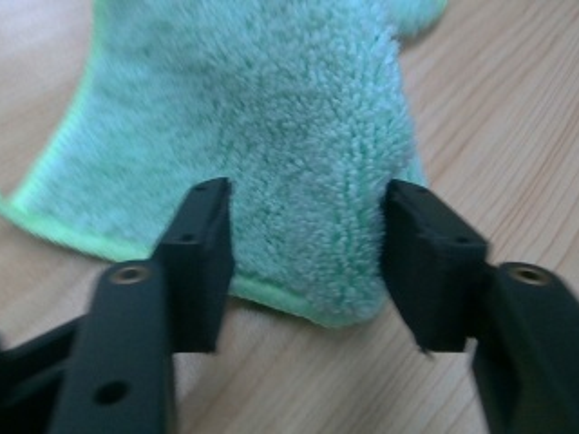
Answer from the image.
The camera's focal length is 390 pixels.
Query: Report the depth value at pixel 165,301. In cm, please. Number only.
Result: 6.7
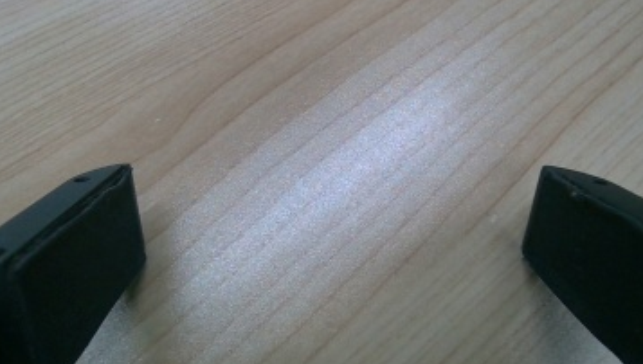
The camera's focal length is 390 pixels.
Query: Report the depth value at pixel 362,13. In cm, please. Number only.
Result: 12.7
